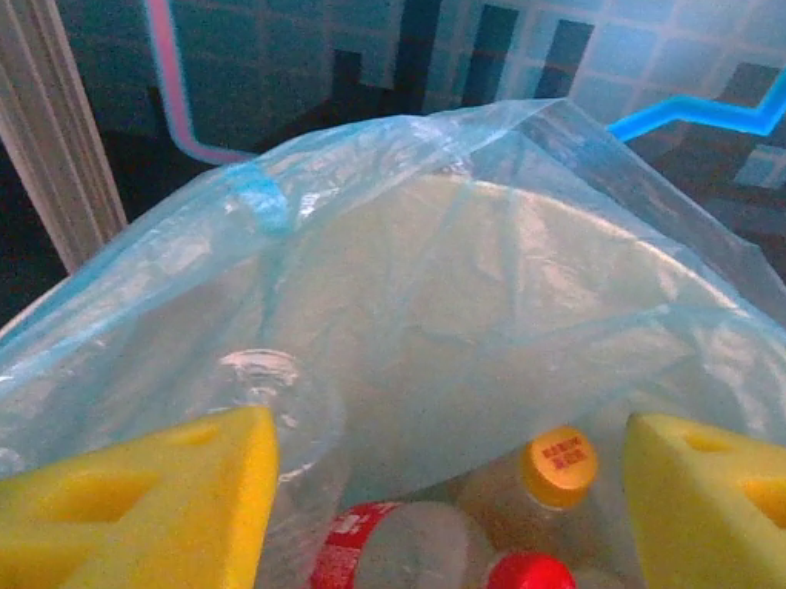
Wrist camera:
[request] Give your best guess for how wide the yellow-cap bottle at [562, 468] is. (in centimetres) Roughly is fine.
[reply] 3 cm.
